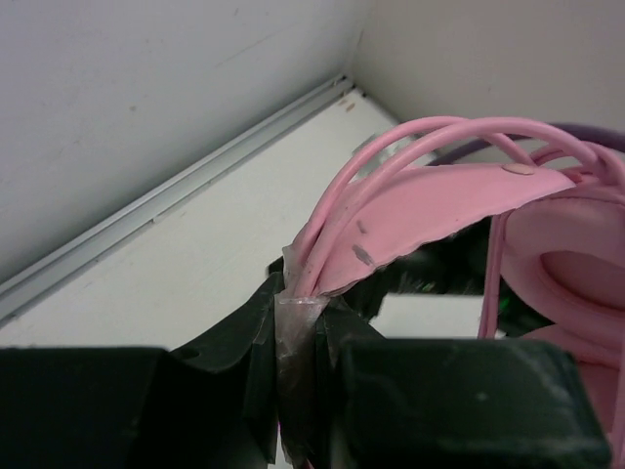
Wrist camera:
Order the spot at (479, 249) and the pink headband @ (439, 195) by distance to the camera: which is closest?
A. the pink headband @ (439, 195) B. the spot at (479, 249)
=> A
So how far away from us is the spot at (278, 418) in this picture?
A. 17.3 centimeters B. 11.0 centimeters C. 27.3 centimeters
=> B
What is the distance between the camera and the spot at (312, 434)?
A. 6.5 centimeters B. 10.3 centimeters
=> B
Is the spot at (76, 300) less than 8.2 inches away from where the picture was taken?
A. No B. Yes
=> A
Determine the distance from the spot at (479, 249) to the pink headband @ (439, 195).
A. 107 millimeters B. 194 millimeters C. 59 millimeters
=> B
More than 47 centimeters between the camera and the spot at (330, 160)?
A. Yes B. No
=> A
